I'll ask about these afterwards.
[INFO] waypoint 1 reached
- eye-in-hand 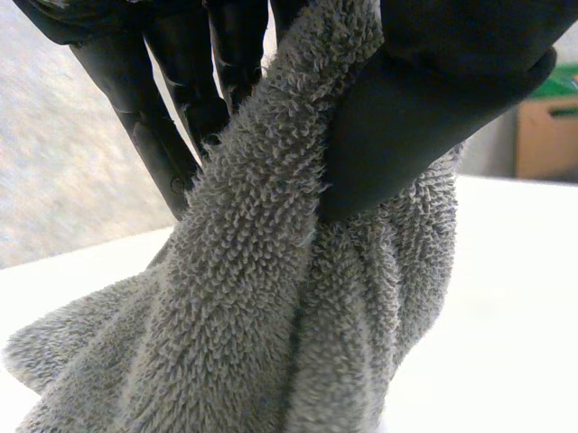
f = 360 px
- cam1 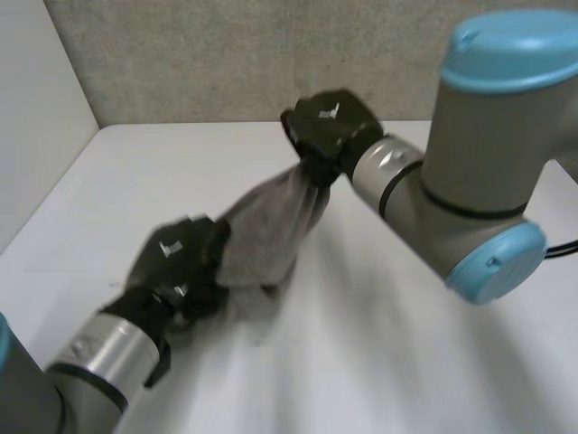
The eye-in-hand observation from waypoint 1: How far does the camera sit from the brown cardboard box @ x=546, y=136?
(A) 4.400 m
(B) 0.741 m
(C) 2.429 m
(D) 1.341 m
(D) 1.341 m
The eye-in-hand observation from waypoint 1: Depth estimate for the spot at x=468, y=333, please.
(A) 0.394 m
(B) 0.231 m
(A) 0.394 m
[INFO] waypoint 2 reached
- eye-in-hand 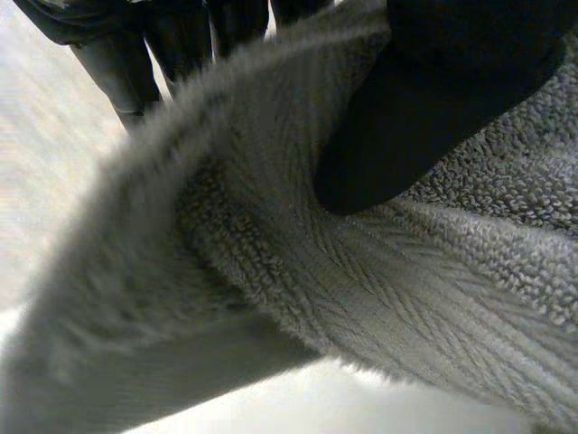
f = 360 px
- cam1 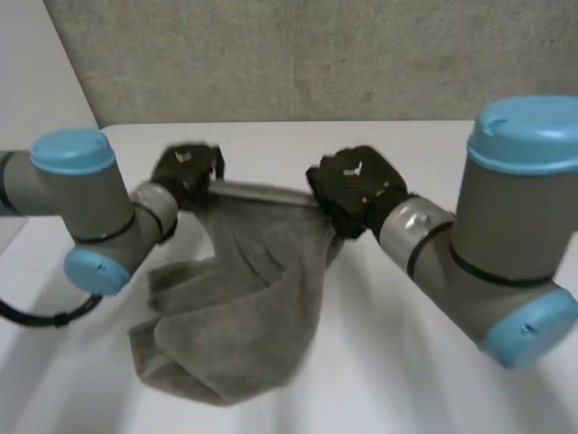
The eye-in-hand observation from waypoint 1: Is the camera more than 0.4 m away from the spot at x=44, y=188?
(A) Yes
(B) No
(A) Yes
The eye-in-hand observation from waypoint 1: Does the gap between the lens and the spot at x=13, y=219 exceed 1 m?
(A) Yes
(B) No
(B) No
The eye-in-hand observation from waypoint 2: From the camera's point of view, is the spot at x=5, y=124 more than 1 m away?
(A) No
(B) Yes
(A) No
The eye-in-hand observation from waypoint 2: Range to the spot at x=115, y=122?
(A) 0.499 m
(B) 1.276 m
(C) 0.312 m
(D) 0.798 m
(A) 0.499 m
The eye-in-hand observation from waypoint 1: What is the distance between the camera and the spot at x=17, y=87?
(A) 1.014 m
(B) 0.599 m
(B) 0.599 m
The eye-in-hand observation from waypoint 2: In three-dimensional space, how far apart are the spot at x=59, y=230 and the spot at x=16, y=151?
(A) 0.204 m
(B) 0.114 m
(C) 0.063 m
(B) 0.114 m
